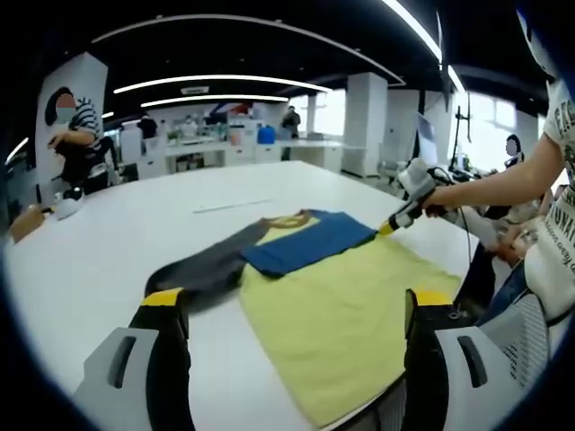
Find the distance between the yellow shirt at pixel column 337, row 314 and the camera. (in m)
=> 0.235 metres
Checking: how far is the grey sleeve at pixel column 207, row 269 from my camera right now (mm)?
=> 293 millimetres
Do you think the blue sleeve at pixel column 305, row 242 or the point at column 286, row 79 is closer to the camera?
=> the blue sleeve at pixel column 305, row 242
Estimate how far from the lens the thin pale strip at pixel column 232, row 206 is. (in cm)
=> 55.5 centimetres
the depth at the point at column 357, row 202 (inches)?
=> 25.3 inches
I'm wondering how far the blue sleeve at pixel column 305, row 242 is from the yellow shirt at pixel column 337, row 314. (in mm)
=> 176 millimetres
